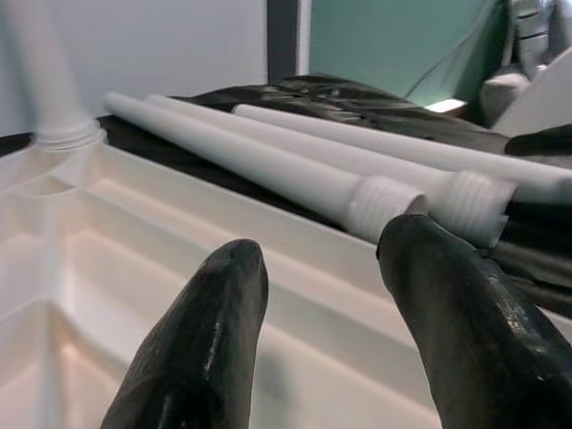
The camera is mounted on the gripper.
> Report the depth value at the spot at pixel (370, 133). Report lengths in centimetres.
Approximately 34.2 centimetres
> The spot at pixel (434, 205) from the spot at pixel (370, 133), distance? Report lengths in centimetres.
Approximately 11.6 centimetres
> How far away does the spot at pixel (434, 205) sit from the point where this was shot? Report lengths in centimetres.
Approximately 24.5 centimetres
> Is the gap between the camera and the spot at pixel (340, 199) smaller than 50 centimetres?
Yes
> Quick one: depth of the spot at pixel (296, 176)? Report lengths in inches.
Approximately 10.9 inches
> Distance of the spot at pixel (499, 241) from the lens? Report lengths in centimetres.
Approximately 26.6 centimetres
